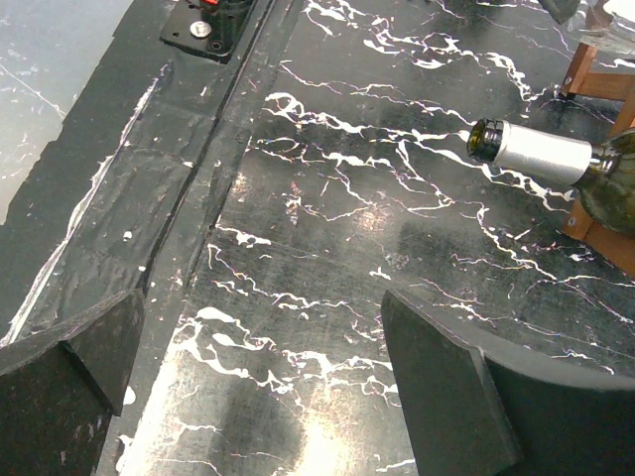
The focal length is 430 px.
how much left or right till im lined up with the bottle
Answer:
8.9 in to the right.
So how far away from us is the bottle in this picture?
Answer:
Approximately 10.4 in.
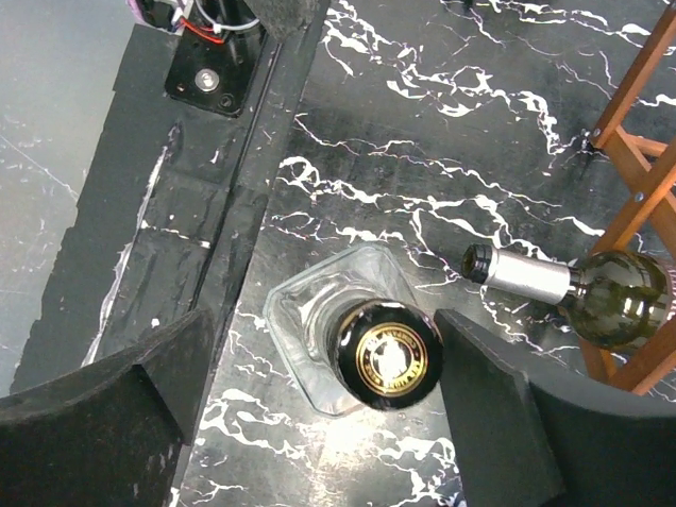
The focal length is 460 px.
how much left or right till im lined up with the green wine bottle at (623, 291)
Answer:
8.1 in to the right.
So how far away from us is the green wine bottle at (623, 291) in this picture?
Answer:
Approximately 12.3 in.
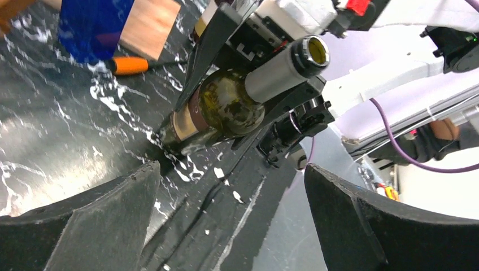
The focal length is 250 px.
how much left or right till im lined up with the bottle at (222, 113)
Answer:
0.4 in to the left.
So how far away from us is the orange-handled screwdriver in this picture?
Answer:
Approximately 15.4 in.
